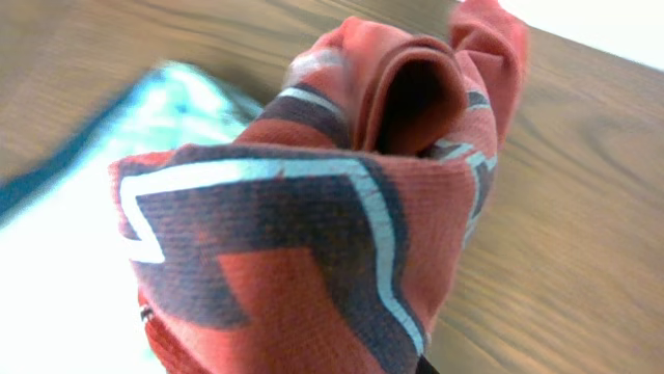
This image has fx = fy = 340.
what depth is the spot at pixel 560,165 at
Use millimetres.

340 mm

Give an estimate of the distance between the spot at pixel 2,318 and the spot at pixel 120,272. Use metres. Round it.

0.12 m

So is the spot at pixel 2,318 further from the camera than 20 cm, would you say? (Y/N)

Y

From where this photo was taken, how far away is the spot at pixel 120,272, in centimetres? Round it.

33 cm

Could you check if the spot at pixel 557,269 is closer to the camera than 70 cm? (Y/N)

Y

